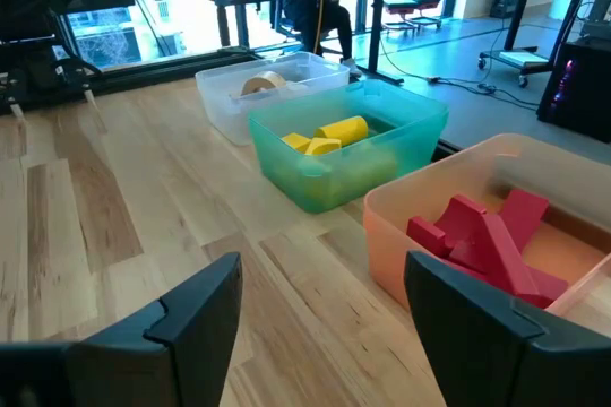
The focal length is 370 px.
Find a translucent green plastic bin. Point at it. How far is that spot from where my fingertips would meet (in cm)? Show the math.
Where the fingertips would meet: pixel (329, 267), depth ~ 10.9 cm
Translucent green plastic bin: pixel (329, 179), depth ~ 32.6 cm
Forward = object depth - fingertip depth = 32.6 - 10.9 = 21.7 cm
Right of the fingertips ~ 2.2 cm
Down from the fingertips ~ -4.2 cm
Straight-line distance = sqrt(forward**2 + right**2 + down**2) = sqrt(21.7**2 + 2.2**2 + (-4.2)**2) = 22.2 cm
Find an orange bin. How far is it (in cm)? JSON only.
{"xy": [594, 225], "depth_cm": 29.5}
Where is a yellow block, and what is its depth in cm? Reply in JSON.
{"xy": [347, 130], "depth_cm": 43.4}
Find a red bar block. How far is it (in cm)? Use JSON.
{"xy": [524, 209], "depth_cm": 31.0}
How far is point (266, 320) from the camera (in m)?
0.261
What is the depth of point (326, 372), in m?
0.229
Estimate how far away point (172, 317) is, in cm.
6.7
